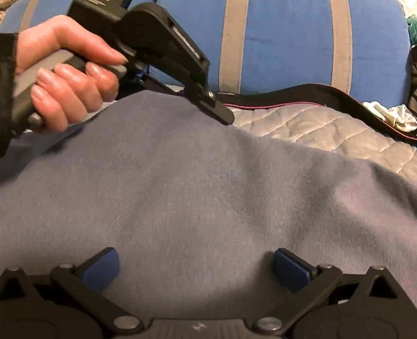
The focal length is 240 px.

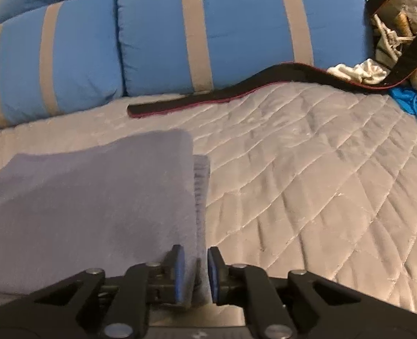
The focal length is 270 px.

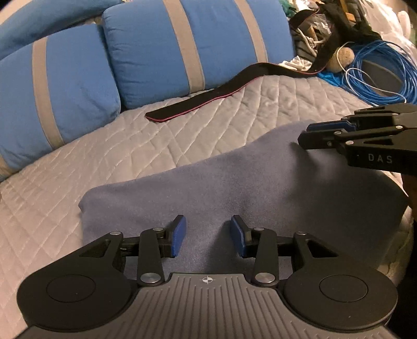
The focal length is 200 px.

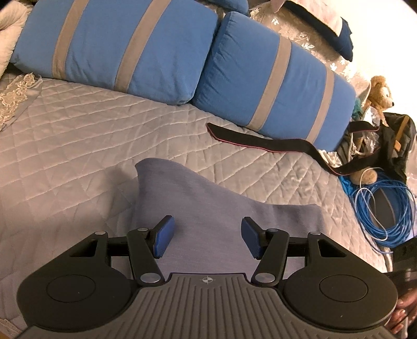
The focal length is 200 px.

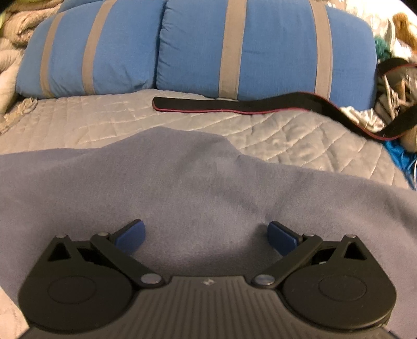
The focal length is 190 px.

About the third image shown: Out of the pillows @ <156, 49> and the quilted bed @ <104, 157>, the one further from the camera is the pillows.
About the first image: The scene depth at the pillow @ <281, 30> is 410 mm.
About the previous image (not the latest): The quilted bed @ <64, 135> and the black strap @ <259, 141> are 491 mm apart.
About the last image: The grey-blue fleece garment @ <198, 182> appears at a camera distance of 169 mm.
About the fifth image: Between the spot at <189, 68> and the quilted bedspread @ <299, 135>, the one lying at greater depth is the spot at <189, 68>.
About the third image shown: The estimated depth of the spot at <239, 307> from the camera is 48 mm.
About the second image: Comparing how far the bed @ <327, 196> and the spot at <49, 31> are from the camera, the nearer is the bed @ <327, 196>.
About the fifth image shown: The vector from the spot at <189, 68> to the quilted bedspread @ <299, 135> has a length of 291 mm.
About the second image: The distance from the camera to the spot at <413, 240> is 177 mm.
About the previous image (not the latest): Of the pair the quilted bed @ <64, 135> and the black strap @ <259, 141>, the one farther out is the black strap.
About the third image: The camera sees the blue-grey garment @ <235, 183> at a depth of 167 mm.
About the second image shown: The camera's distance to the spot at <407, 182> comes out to 238 mm.
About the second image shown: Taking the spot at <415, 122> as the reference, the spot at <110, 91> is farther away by 241 mm.
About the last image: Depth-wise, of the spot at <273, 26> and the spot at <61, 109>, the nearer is the spot at <273, 26>.
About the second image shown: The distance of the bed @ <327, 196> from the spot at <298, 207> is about 33 mm.
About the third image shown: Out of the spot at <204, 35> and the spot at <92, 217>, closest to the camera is the spot at <92, 217>.
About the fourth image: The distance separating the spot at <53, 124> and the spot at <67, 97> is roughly 116 mm.
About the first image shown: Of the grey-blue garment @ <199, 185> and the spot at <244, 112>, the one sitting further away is the spot at <244, 112>.
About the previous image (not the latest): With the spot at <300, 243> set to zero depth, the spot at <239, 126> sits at 494 mm.
